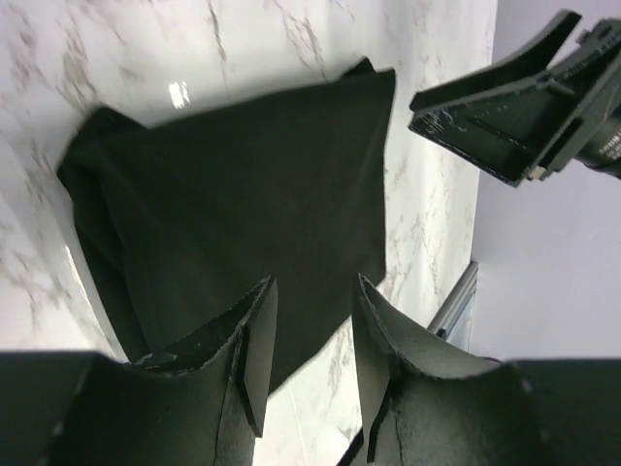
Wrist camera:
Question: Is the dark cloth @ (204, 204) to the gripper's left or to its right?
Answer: Left.

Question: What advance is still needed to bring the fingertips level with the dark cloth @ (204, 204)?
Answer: 52 mm.

